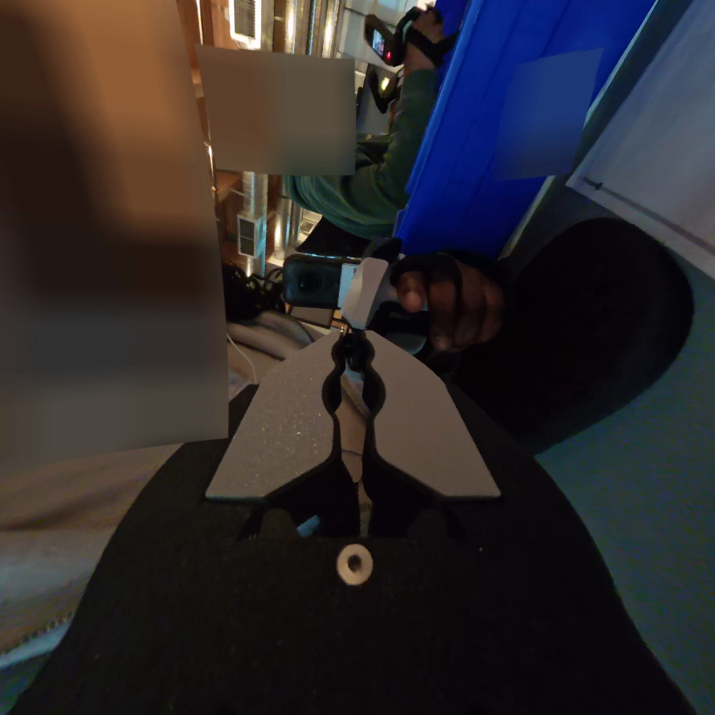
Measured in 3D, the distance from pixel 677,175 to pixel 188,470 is 9.5 inches.
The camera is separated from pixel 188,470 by 2.7 inches.
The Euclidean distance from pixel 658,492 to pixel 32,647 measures 10.8 inches.
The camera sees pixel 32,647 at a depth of 5.3 inches.
